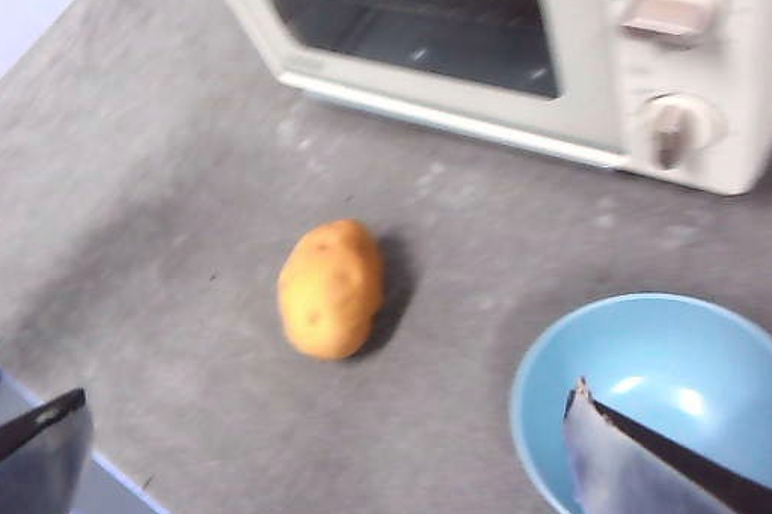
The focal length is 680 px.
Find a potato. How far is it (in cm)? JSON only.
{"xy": [329, 279], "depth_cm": 40.8}
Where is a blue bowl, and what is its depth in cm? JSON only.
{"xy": [677, 362], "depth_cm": 34.4}
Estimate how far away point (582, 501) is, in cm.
12.6
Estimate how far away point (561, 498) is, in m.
0.306
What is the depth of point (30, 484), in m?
0.106
